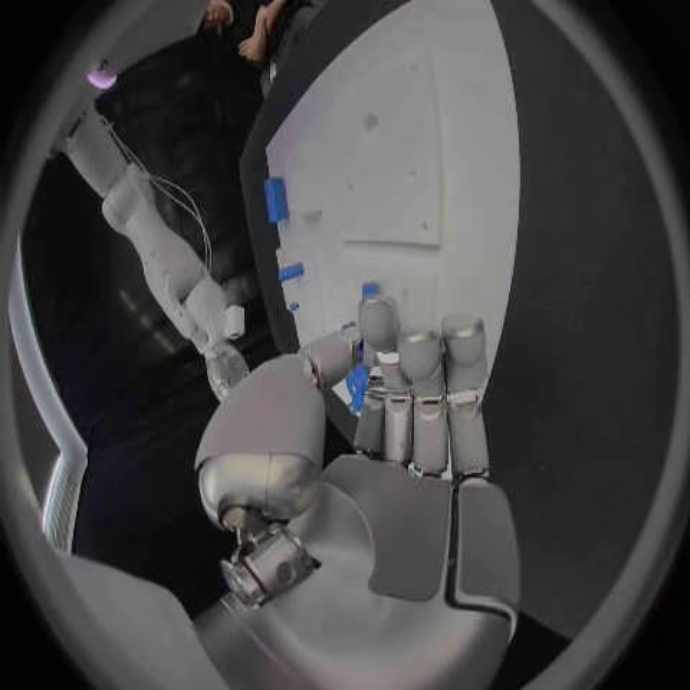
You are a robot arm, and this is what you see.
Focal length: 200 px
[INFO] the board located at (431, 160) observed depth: 0.100 m
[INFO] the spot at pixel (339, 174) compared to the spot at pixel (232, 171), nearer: the spot at pixel (339, 174)
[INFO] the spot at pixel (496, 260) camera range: 0.098 m
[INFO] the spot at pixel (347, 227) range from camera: 0.184 m
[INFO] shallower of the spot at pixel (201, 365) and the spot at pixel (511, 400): the spot at pixel (511, 400)
